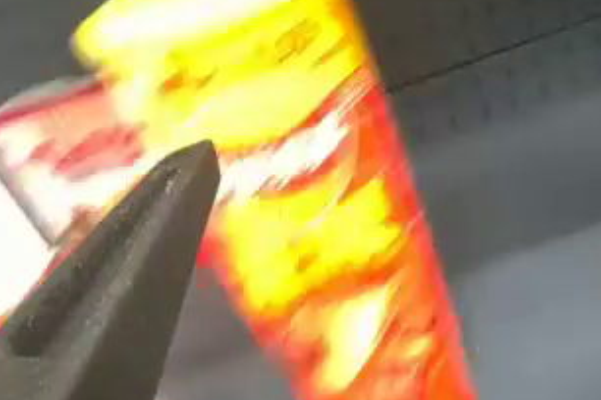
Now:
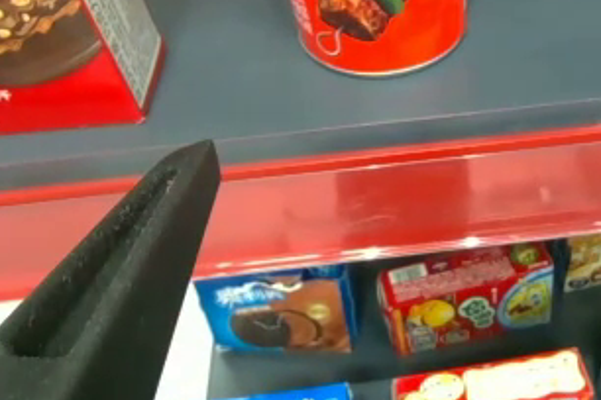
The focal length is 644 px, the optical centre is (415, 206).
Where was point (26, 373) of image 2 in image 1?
on the gripper
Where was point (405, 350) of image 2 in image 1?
out of view
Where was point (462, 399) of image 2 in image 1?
out of view
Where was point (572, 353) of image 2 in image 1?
out of view
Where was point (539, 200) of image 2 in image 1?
out of view
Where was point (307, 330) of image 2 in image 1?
out of view
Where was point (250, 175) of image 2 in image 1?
out of view
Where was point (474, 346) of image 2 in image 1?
out of view
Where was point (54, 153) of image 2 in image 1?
out of view
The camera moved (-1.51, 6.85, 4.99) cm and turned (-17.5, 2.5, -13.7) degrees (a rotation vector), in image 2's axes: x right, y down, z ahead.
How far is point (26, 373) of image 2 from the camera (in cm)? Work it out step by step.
Same point in image 1: it moves with the camera, so can't triangulate
Estimated depth ~ 7.6 cm
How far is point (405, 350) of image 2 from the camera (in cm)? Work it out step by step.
Same point in image 1: out of view, so can't triangulate
Estimated depth ~ 57.4 cm
